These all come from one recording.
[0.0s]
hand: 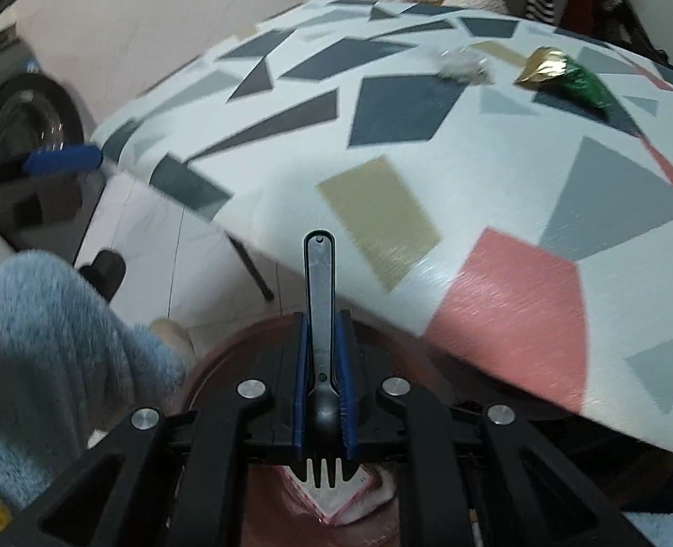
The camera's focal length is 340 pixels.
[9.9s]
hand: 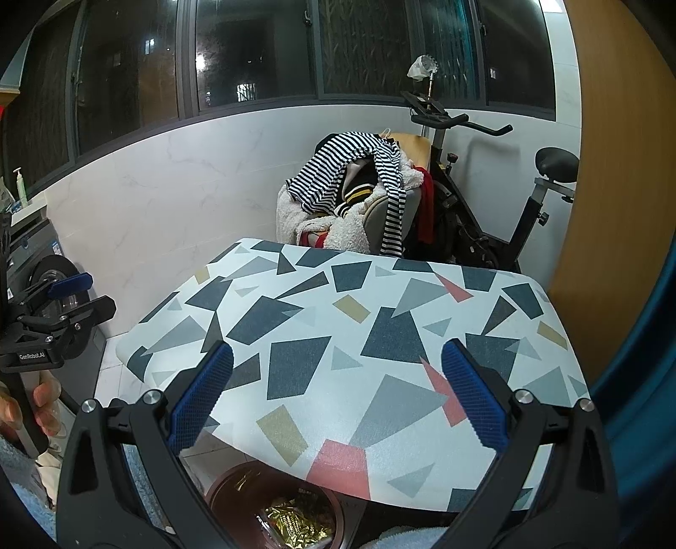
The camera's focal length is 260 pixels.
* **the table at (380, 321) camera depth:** 504 mm.
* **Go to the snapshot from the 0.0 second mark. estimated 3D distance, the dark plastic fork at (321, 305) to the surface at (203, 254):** 859 mm.
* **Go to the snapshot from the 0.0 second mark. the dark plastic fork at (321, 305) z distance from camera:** 118 mm.
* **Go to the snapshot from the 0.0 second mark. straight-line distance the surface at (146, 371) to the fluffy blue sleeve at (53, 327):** 162 mm.
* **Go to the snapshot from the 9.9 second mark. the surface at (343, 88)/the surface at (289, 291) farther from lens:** The surface at (343, 88).
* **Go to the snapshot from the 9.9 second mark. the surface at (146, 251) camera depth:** 1081 mm.
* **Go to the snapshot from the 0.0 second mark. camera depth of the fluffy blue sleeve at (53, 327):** 233 mm.
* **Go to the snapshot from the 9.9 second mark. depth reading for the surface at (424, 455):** 263 mm.
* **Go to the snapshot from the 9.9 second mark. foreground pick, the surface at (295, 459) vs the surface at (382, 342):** The surface at (295, 459).
